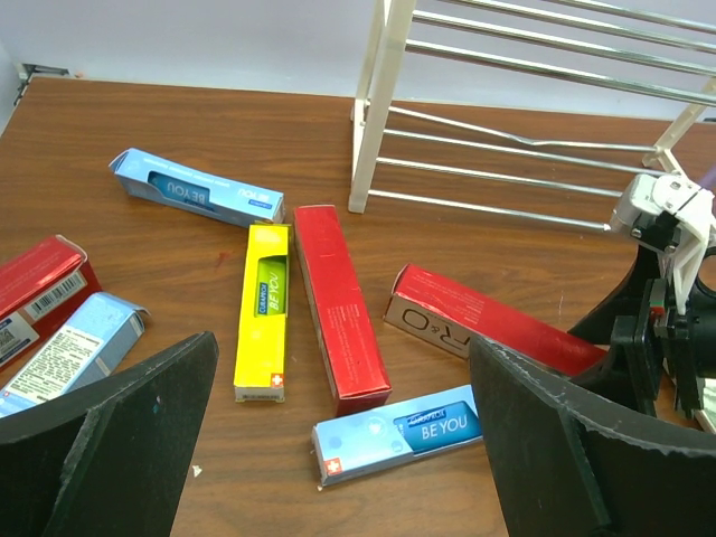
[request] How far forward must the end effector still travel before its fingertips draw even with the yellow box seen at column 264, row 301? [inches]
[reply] 5.7 in
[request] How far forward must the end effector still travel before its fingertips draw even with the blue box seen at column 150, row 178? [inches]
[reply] 10.6 in
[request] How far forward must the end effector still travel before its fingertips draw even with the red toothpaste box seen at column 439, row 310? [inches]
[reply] 5.5 in
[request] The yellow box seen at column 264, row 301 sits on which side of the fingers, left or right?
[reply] Left
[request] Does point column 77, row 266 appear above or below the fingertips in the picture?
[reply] Above
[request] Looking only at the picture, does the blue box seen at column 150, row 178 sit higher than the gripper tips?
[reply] Yes
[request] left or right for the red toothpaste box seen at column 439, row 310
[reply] Right
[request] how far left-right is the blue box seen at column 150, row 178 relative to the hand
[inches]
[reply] 7.8 in left
